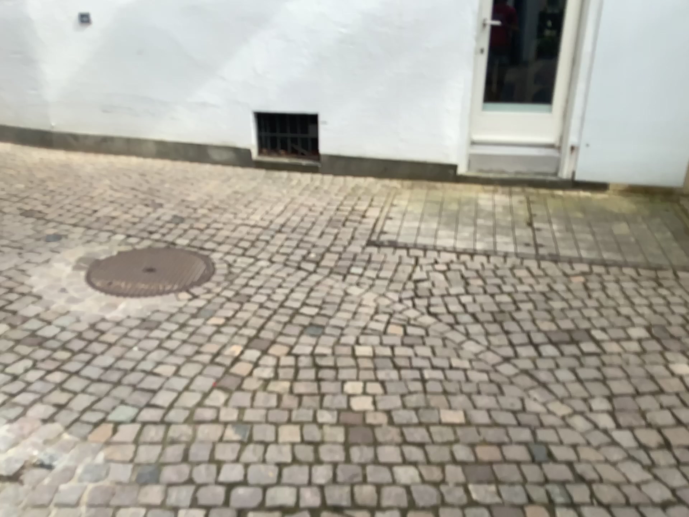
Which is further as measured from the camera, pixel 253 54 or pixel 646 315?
pixel 253 54

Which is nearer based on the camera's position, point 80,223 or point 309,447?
point 309,447

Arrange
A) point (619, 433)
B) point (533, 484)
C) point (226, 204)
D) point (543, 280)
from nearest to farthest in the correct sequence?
point (533, 484) → point (619, 433) → point (543, 280) → point (226, 204)

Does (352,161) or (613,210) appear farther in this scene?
(352,161)

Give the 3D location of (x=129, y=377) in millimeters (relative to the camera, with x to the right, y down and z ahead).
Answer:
(-877, 494, 2381)

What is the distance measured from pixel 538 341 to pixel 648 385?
498 mm

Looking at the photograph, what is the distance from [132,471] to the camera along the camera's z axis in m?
1.90

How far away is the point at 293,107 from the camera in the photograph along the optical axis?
4.89 m

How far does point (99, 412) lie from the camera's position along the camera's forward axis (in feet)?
7.11

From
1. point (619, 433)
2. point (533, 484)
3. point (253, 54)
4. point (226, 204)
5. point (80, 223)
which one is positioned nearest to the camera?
point (533, 484)

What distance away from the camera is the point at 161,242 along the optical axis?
3.81 meters

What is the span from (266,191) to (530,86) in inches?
91.8

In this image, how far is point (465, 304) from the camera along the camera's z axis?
309 cm

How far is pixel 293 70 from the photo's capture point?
4762 mm

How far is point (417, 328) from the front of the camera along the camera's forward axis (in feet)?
9.36

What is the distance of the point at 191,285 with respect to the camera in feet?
10.6

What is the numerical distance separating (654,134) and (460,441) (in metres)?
3.25

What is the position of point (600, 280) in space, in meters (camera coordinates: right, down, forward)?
(1.52, 0.12, 3.30)

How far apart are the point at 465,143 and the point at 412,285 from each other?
1881mm

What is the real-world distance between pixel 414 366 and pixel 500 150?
2732 mm

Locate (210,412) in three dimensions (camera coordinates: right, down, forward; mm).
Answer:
(-496, 590, 2193)

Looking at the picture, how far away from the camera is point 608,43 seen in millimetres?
4090

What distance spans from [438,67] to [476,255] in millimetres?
1733
